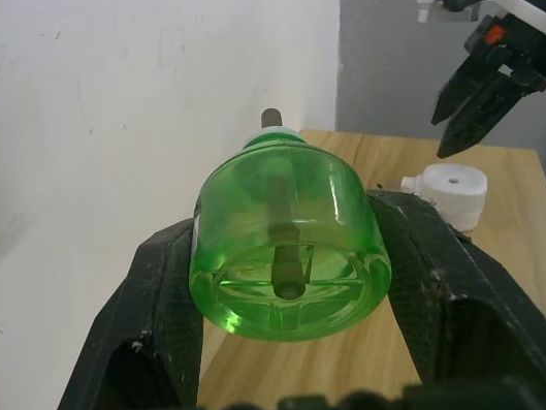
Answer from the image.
1. I want to know how far point (259, 209) is from the camera.
A. 4 cm B. 31 cm C. 8 cm D. 16 cm
C. 8 cm
2. How far are point (161, 332) and point (232, 168) from each other?
A. 2 cm B. 4 cm
B. 4 cm
3. I need to know which is nearer the camera, point (173, 21) or point (200, 202).
A. point (173, 21) B. point (200, 202)
B. point (200, 202)
4. What's the depth to point (92, 113)?
A. 24 cm B. 14 cm
A. 24 cm
